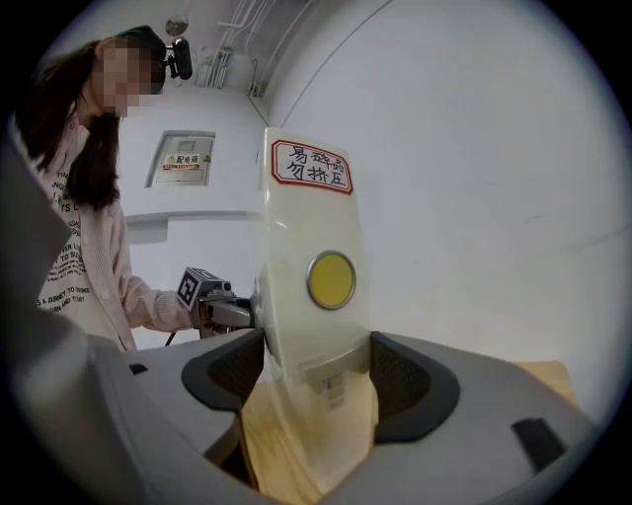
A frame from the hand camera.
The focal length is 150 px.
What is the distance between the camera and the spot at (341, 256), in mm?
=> 94 mm.
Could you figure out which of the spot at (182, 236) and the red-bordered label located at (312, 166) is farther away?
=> The spot at (182, 236).
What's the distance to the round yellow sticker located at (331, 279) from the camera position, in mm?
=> 90 mm.
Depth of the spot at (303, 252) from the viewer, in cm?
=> 8.6 cm.
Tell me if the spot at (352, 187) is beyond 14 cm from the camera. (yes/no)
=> No.
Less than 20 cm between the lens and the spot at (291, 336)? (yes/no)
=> Yes.
